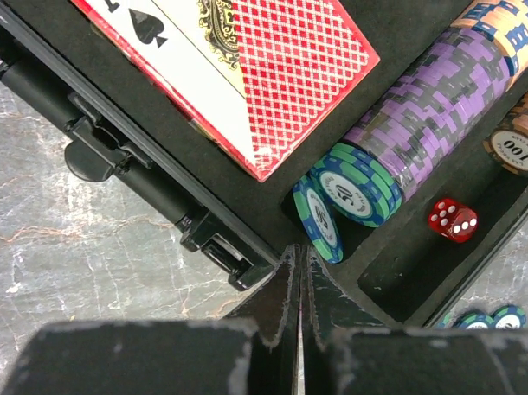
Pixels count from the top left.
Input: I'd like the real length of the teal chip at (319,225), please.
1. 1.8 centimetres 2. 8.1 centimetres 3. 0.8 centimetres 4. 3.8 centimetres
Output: 4
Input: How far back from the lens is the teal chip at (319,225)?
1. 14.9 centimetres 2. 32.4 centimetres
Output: 1
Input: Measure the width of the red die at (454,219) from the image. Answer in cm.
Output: 2.2 centimetres
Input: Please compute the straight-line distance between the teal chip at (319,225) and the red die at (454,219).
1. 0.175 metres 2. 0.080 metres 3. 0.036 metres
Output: 2
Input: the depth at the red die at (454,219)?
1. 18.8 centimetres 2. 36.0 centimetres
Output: 1
